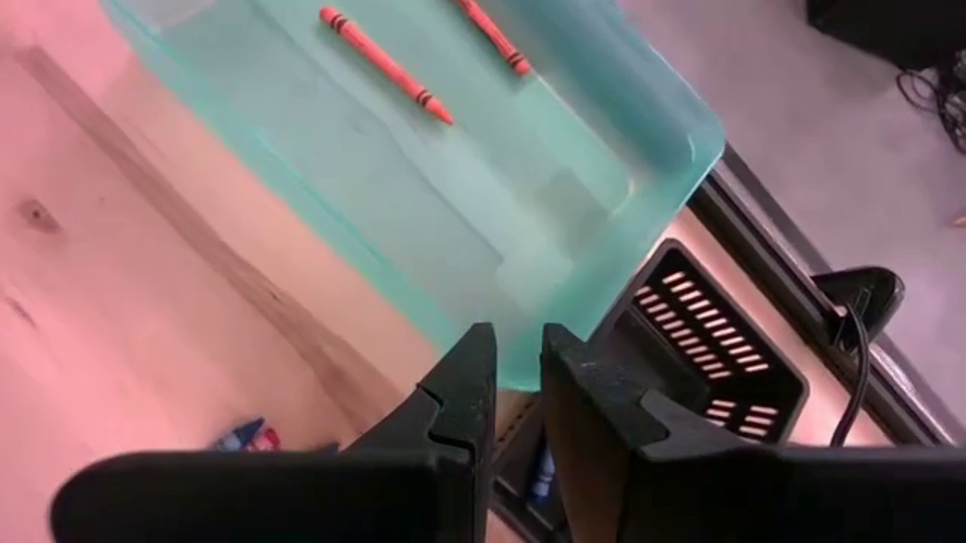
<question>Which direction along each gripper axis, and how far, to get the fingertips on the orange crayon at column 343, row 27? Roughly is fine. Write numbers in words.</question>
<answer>Left by eighty-five millimetres, then up by eighty-four millimetres, then forward by one hundred ninety-six millimetres.</answer>
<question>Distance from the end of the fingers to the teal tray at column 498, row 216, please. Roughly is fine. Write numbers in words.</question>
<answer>One hundred seventy-four millimetres.</answer>
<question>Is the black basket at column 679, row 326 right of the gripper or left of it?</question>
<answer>Right.</answer>
